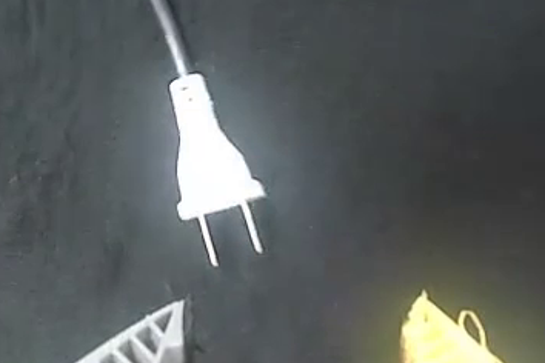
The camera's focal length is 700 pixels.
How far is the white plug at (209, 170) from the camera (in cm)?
20.3
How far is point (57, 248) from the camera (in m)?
0.207
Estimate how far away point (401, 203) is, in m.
0.196
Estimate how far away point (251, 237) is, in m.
0.201
